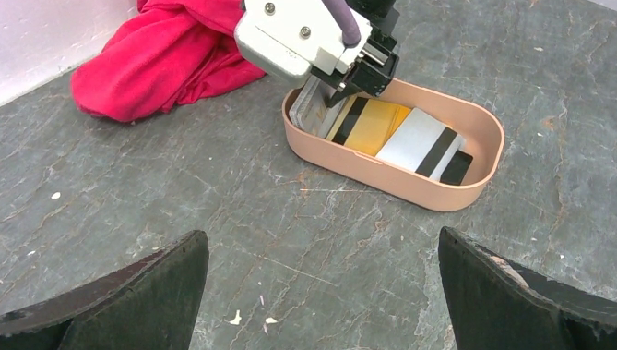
Prompt: In this picture, how far from the camera is pixel (201, 249)? Roughly is fine.
Response: The depth is 140mm.

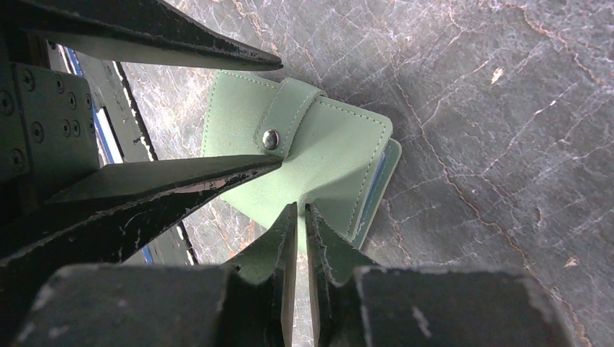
Prompt: In this picture, how far from the camera is pixel (215, 160)? Roughly is fine.
Response: The depth is 136mm.

